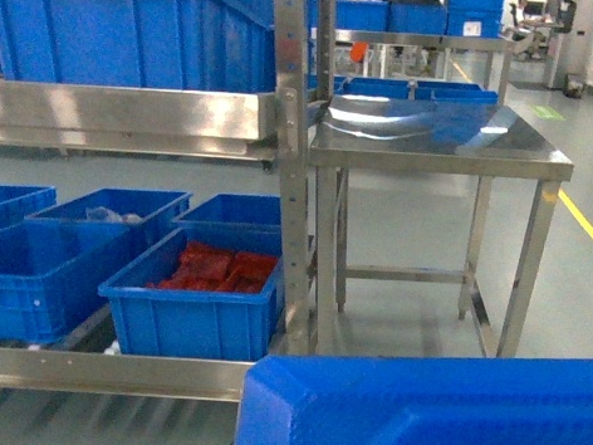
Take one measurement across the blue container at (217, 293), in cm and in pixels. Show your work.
Physical size ~ 37.7 cm
Endpoints: (101, 293), (283, 293)
Apparent size = 283 - 101 = 182 px
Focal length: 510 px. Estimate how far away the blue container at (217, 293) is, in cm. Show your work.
Distance from the camera = focal length * physical size / apparent size = 510 * 37.7 / 182 = 105.6 cm
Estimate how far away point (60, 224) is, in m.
1.436
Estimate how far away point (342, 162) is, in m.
1.039
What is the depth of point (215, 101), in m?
0.793
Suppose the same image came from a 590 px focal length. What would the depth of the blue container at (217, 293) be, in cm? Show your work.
Distance from the camera = focal length * physical size / apparent size = 590 * 37.7 / 182 = 122.2 cm
